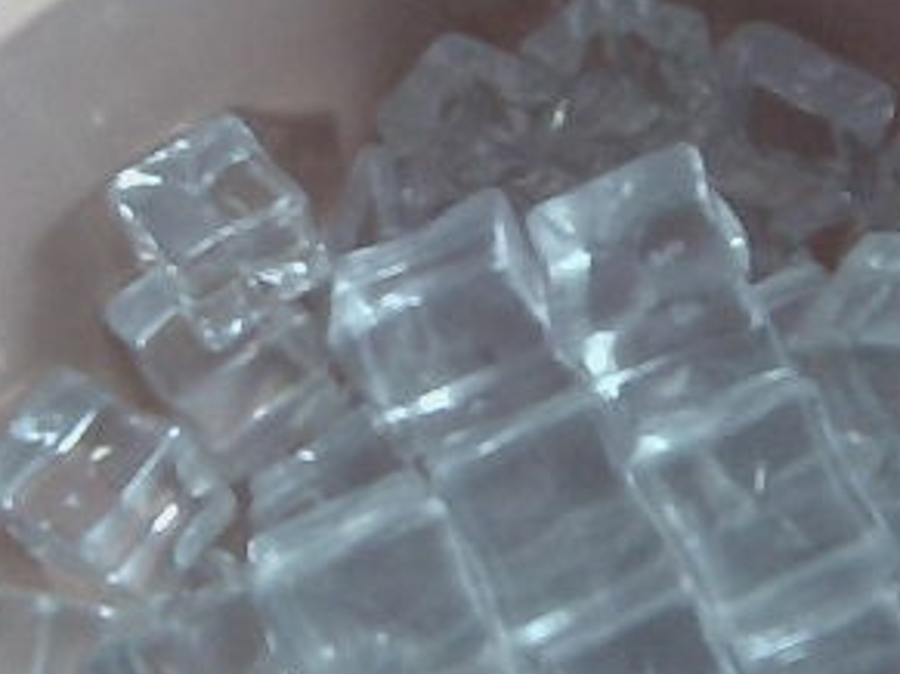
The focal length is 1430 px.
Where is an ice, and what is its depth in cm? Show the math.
Pixel: (100, 483)
Edges: (19, 408), (187, 568)
Size in pixels = √((187 − 19)² + (568 − 408)²) = 232 px
Physical size ≈ 2.9 cm
Depth = focal length × physical size / size in pixels = 1430 × 2.9 / 232 = 17.9 cm
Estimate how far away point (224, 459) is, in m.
0.174
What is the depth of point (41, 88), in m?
0.137
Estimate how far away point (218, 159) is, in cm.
17.2
